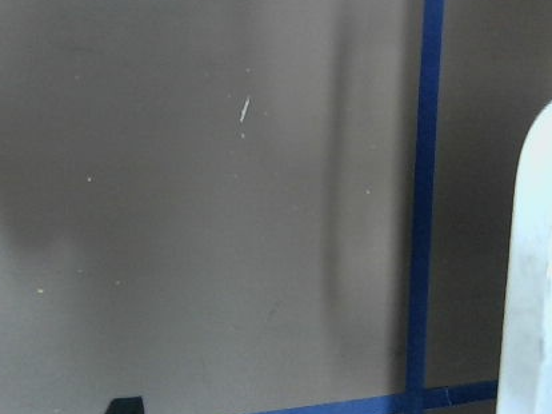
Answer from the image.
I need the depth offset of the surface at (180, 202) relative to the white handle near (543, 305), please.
0.106 meters
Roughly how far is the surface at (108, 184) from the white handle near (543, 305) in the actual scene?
0.159 meters
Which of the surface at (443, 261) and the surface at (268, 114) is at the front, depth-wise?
the surface at (268, 114)
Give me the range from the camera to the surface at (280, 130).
0.252 meters
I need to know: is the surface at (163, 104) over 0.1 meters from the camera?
yes
